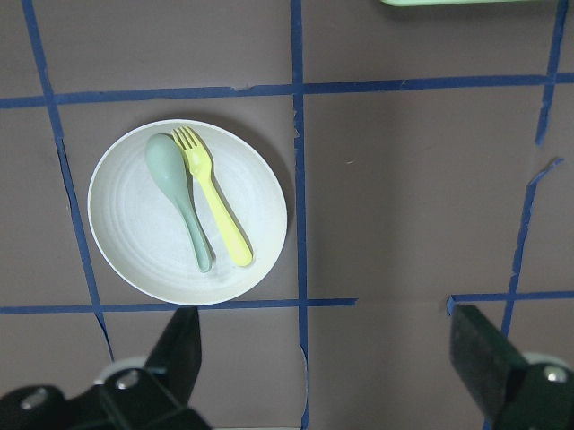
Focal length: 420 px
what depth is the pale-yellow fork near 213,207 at 43cm
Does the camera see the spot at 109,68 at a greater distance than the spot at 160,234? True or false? false
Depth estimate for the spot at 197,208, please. 44cm
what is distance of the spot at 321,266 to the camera 47cm
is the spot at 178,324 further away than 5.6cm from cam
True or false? true
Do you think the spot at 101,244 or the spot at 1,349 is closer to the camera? the spot at 101,244
